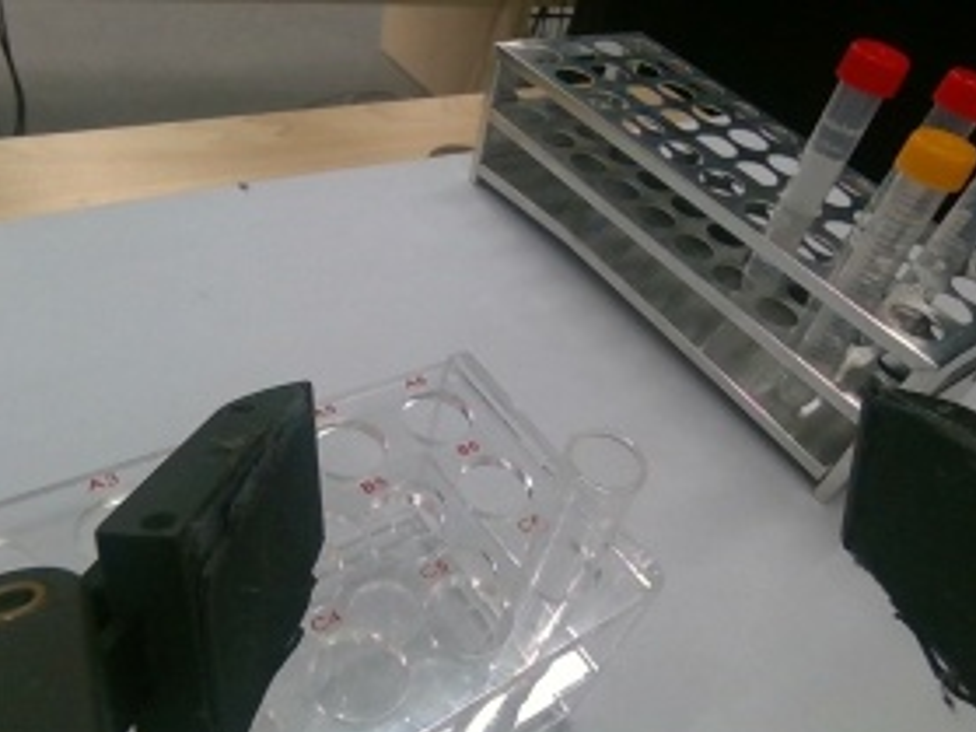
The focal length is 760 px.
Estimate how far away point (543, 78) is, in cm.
34.1
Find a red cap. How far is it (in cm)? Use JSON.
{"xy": [876, 64], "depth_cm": 25.5}
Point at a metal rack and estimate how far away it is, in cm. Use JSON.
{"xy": [582, 106], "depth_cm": 32.9}
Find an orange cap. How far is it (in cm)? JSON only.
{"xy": [935, 155], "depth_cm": 22.8}
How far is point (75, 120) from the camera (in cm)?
166.2
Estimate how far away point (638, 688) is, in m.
0.223
